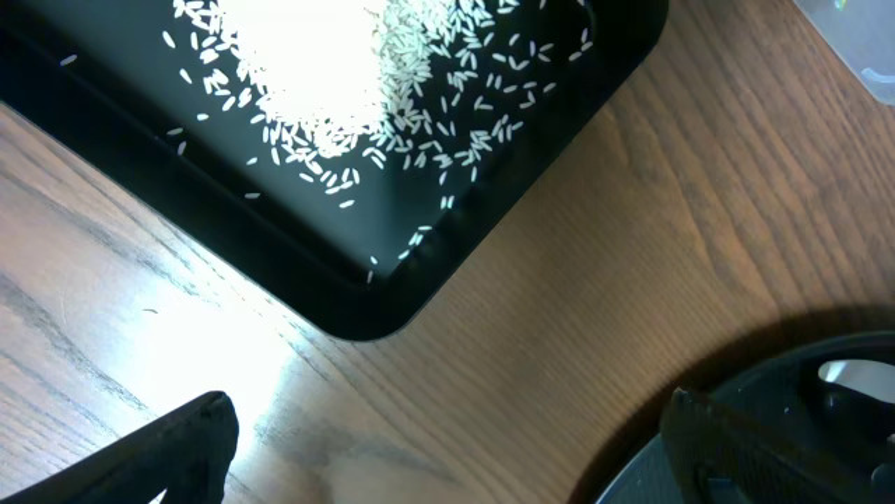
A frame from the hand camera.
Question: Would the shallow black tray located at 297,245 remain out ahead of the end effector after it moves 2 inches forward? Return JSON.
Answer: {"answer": true}

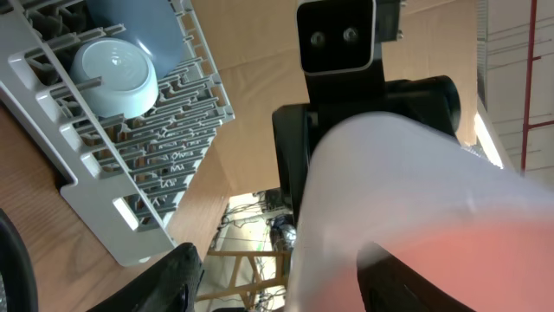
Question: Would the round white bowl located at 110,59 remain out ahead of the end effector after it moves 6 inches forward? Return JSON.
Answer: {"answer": true}

